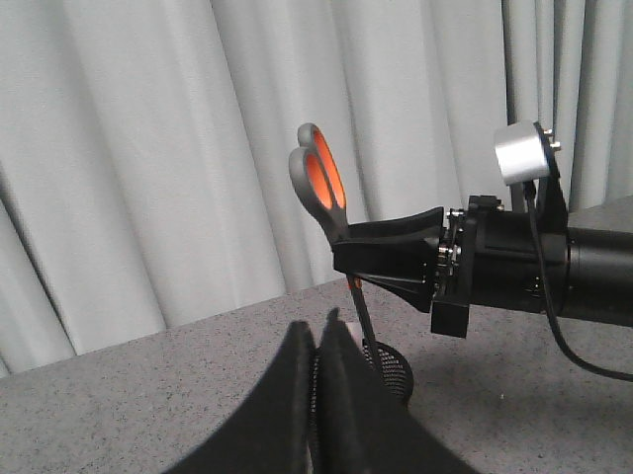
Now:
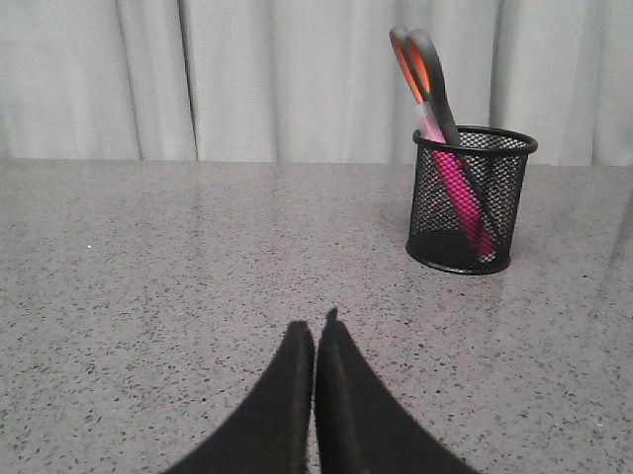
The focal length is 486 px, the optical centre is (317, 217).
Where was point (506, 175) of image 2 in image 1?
hidden
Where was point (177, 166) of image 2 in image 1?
[53, 376]
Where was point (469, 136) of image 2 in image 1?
hidden
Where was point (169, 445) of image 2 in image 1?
out of view
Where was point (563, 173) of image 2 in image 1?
hidden
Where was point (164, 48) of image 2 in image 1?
[3, 263]
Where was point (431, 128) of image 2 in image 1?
hidden
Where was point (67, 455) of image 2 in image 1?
out of view
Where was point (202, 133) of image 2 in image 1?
[73, 329]
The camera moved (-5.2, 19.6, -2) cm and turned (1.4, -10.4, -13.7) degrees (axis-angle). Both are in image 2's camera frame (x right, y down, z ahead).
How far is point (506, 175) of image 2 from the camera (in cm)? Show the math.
Match in image 1: hidden, so can't triangulate
Estimated depth ≈ 34.1 cm
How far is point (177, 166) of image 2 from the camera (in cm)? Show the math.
Match in image 1: (53, 376)
Lens distortion: small
Corrected for the turn = (53, 376) rotated by (-1.4, 10.4, 13.7) degrees = (128, 323)
Shift in y = 323 - 166 = 157 px
Pixels from centre = 323 - 217 = 106 px
Depth = (focal length × move down - pixels from centre × move ahead) / shift = (486 × 19.6 - 106 × (-2)) / 157 = (9525.6 - (-212)) / 157 = 9737.6 / 157 = 62.0 cm
